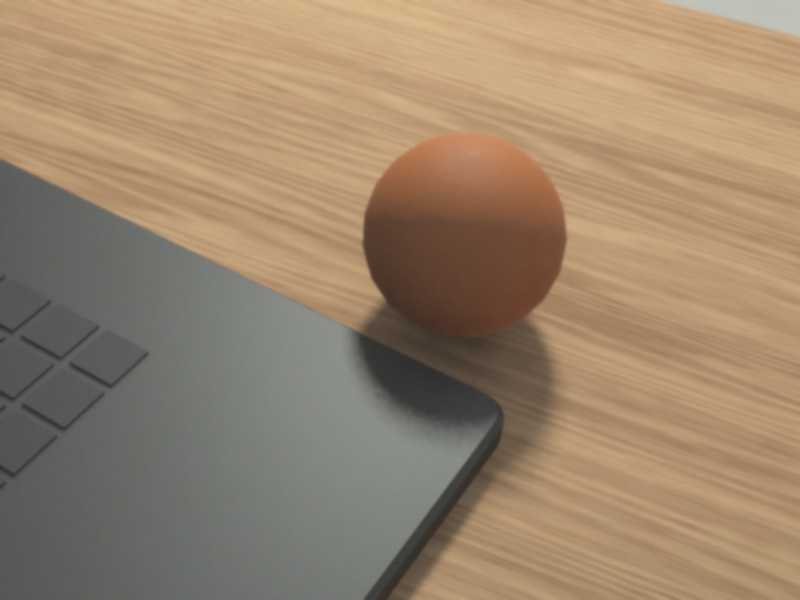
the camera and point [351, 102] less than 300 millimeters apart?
No.
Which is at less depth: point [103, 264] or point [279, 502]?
point [279, 502]
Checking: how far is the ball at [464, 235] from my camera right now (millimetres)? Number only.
334
